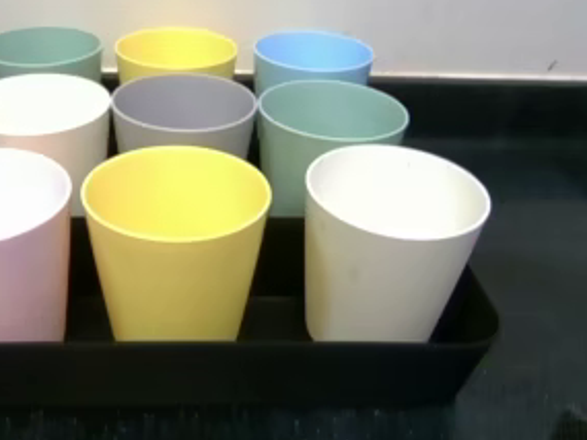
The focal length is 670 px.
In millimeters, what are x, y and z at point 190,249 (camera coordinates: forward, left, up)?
(232, 37, -10)

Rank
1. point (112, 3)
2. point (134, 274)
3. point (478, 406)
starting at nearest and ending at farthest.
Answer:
1. point (134, 274)
2. point (478, 406)
3. point (112, 3)

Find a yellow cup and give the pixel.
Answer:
(176,239)

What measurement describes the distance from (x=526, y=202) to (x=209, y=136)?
0.815ft

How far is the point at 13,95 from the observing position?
1.103ft

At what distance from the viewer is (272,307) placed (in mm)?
338

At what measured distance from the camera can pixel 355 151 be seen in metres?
0.295

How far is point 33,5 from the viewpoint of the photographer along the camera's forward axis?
0.430m

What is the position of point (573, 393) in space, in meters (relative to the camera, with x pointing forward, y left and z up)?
(0.318, -0.123, -0.078)

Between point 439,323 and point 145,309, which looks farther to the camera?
point 439,323

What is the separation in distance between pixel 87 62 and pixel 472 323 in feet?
0.821

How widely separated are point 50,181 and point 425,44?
1.032 ft

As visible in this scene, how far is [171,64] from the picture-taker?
1.378ft

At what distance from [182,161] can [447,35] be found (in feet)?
0.908

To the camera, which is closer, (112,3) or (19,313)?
(19,313)

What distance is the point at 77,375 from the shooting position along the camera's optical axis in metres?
0.252

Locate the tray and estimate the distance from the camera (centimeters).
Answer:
(176, 369), 25.7 centimeters

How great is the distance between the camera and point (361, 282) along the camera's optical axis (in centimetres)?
26.6

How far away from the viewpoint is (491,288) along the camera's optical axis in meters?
0.379

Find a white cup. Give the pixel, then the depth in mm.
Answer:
(394, 243), 251 mm
